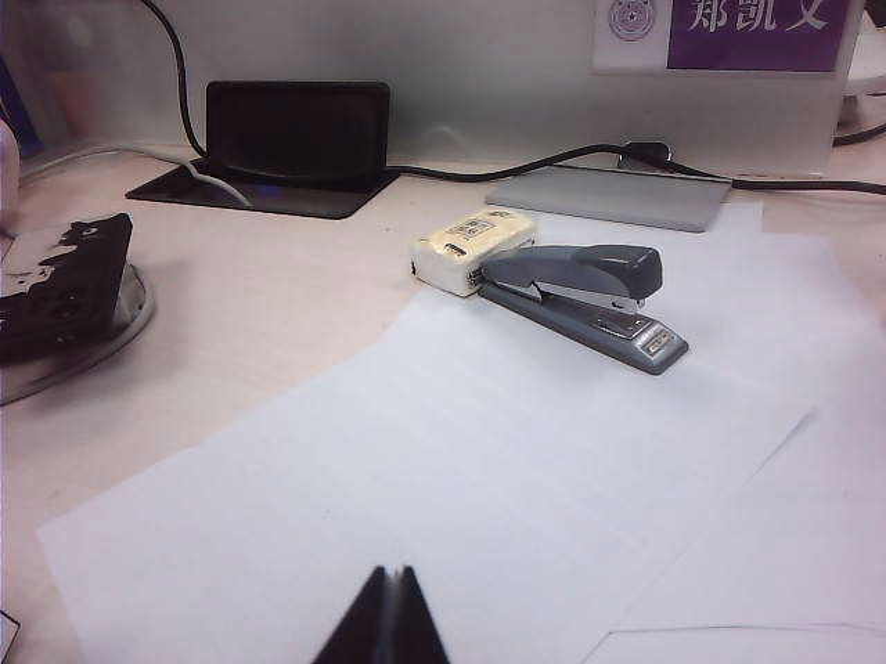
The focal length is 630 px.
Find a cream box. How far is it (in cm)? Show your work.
Location: (468, 245)
Edges: (420, 278), (535, 223)
Size in pixels = sqrt((535 - 420)**2 + (278 - 223)**2) = 127 px
Actual size ~ 8.9 cm
Distance from the camera = focal length * actual size / size in pixels = 630 * 8.9 / 127 = 44.1 cm
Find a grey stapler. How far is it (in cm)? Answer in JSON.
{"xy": [589, 296], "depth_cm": 35.6}
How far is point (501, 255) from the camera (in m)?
0.409
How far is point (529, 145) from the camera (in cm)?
60.8
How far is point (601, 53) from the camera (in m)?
0.530
